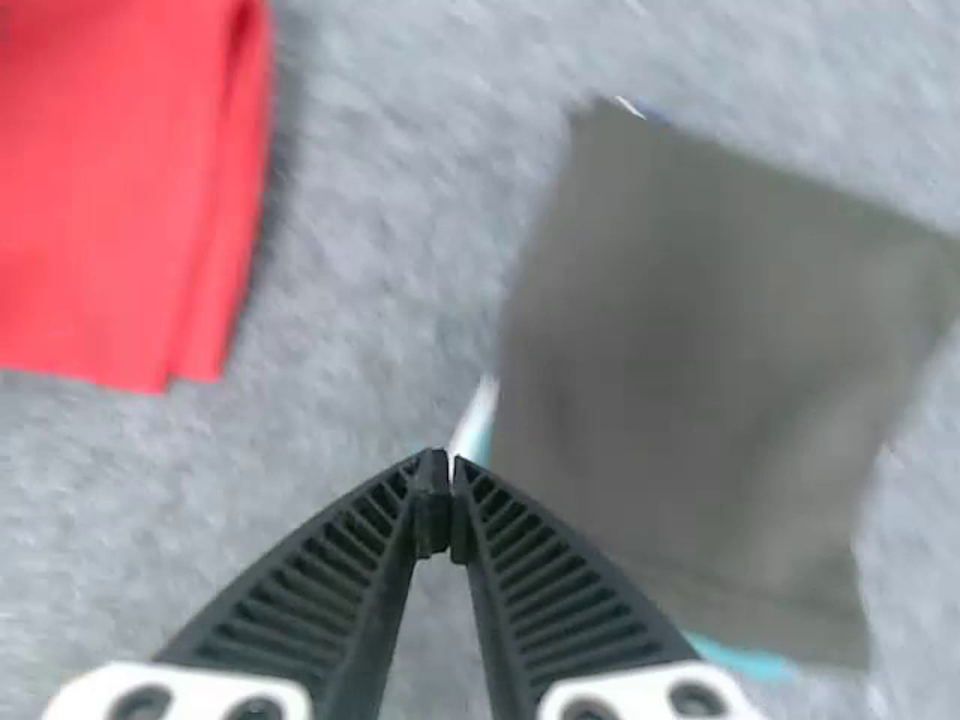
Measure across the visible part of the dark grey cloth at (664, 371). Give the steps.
Physical size ≈ 13.9 cm
Edges: (508, 318), (878, 445)
Apparent size = √((878 − 508)² + (445 − 318)²) = 391 px
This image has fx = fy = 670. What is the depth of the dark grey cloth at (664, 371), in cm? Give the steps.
Distance = focal length × physical size ÷ apparent size = 670 × 13.9 ÷ 391 = 23.8 cm
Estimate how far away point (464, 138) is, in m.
0.291
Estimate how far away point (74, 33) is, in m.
0.248
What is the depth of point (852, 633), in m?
0.224
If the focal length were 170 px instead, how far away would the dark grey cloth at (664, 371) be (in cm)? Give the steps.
Distance = focal length × physical size ÷ apparent size = 170 × 13.9 ÷ 391 = 6.0 cm
